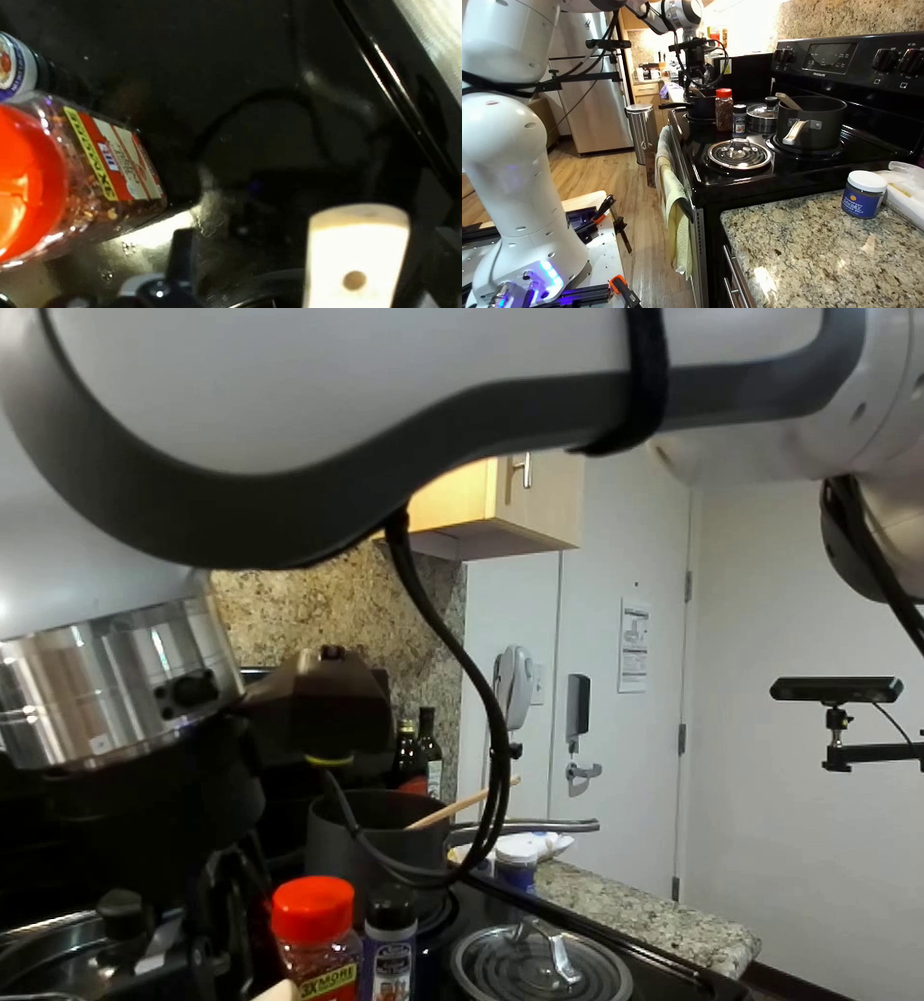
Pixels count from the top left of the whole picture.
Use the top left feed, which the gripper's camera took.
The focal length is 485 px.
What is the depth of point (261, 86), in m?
0.287
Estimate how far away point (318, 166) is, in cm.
28.6
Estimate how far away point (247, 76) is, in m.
0.288
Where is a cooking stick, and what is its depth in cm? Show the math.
Location: (353, 297)
Opposite edges: (305, 277), (397, 284)
Size in pixels = √((397 - 305)² + (284 - 277)²) = 92 px
Real size ≈ 2.6 cm
Depth = focal length · real size / size in pixels = 485 · 2.6 / 92 = 13.7 cm
